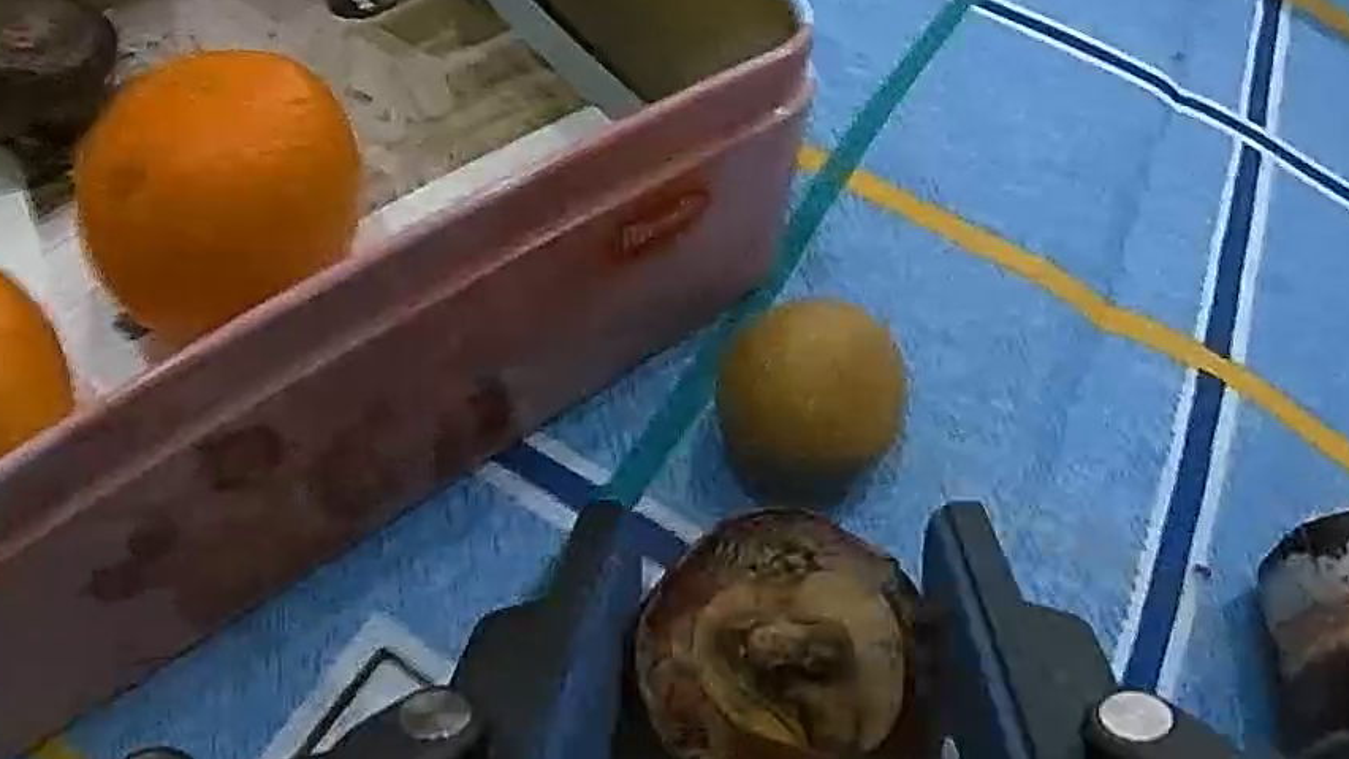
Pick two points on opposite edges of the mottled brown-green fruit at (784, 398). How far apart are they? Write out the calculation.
Actual span ≈ 2.5 cm
Edges: (716, 398), (904, 398)
Span in pixels = 904 − 716 = 188 px
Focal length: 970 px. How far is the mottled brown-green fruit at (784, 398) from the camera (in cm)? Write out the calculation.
Depth = focal length × actual span / span in pixels = 970 × 2.5 / 188 = 12.9 cm
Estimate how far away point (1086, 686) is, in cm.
8.2
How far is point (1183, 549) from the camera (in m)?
0.14
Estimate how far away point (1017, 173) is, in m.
0.19
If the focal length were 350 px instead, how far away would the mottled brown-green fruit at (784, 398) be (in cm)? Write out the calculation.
Depth = focal length × actual span / span in pixels = 350 × 2.5 / 188 = 4.7 cm
